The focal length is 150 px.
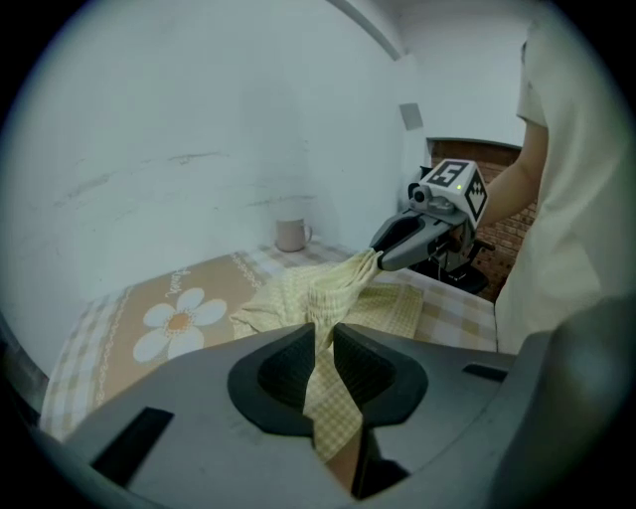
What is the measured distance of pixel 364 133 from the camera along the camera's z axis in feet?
2.10

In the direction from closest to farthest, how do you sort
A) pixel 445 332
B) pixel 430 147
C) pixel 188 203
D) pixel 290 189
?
pixel 445 332 < pixel 188 203 < pixel 290 189 < pixel 430 147

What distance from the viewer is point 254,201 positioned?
423 mm

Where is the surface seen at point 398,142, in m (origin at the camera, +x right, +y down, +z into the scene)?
(0.587, -0.831, 0.902)

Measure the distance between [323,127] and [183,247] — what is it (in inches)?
24.84

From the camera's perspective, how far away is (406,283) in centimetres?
27.5

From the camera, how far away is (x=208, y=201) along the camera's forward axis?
0.34 metres

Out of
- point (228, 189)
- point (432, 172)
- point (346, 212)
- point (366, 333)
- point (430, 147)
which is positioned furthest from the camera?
point (430, 147)

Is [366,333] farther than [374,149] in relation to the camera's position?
No

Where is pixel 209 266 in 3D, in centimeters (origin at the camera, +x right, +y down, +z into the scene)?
(-29.3, 3.7, 34.0)

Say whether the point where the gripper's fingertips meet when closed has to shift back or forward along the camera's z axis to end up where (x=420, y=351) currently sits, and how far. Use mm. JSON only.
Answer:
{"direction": "back", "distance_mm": 53}

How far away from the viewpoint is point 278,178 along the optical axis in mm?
450

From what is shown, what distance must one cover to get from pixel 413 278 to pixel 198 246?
0.55m

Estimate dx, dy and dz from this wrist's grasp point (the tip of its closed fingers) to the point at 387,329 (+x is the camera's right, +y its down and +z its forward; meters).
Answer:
(0.079, 0.048, 0.066)

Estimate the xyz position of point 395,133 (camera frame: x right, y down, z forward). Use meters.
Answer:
(0.529, -0.854, 0.839)

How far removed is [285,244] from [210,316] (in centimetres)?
26.2

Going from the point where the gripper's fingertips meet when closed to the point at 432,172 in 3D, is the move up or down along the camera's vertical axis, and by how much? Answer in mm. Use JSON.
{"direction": "up", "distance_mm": 182}

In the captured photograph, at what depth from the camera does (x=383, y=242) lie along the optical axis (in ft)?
0.69

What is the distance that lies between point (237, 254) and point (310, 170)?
393 mm

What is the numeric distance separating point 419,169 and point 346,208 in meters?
0.88

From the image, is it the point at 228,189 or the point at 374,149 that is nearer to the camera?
the point at 228,189

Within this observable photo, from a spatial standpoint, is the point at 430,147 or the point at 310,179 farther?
the point at 430,147

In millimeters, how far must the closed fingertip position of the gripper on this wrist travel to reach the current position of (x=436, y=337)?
172

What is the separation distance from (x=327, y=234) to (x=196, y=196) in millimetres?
511

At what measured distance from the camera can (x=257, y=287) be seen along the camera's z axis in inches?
10.77

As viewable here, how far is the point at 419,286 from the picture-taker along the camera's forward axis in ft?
0.87

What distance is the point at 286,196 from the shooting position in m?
0.49
